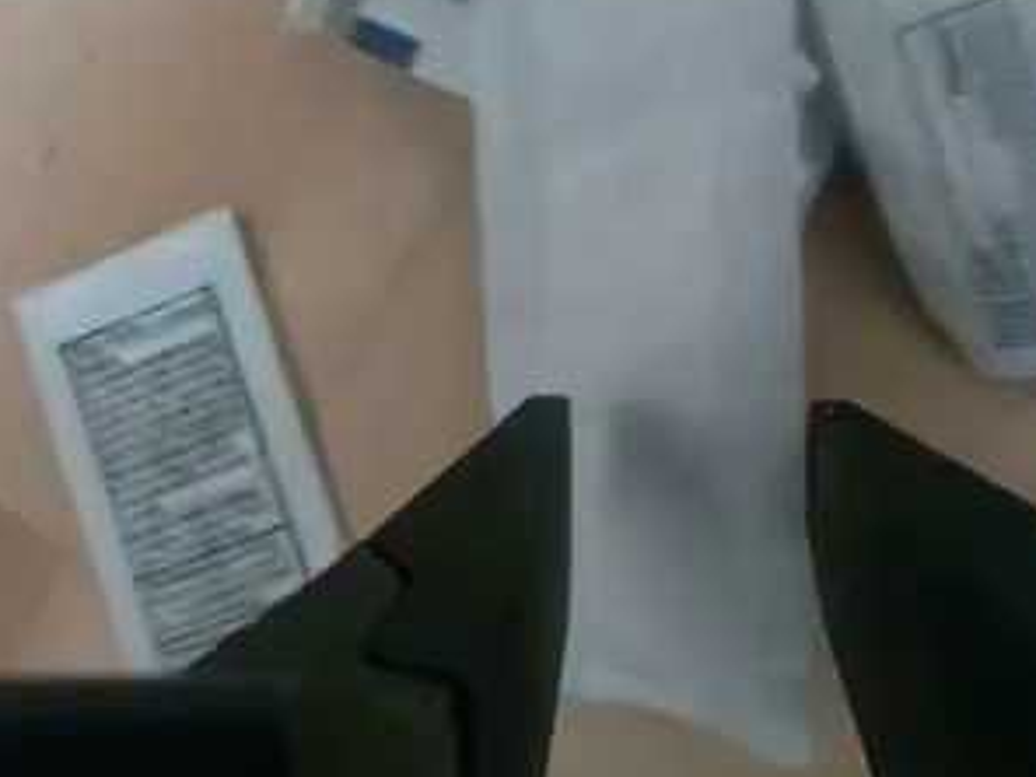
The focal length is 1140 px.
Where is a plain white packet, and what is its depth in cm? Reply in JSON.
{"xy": [638, 68], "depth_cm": 11.2}
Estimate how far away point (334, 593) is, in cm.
6.8
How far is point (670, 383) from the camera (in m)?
0.115
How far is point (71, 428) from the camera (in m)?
0.137
